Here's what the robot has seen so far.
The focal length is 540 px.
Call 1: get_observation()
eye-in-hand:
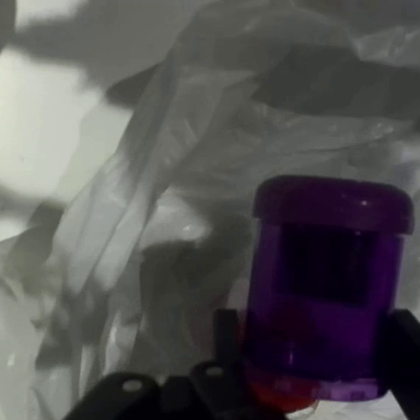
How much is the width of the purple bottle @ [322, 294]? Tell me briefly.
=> Probably around 0.040 m.
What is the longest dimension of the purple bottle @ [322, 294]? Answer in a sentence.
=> It's about 0.058 m long.
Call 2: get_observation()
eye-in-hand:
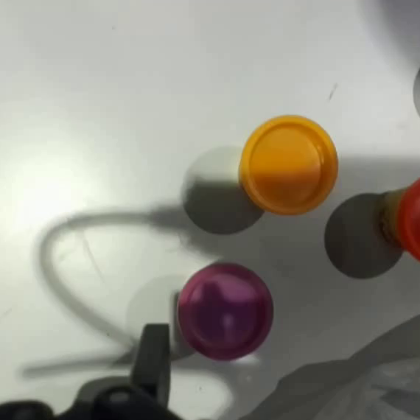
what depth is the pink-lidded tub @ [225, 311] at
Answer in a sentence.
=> It's 0.284 m away.
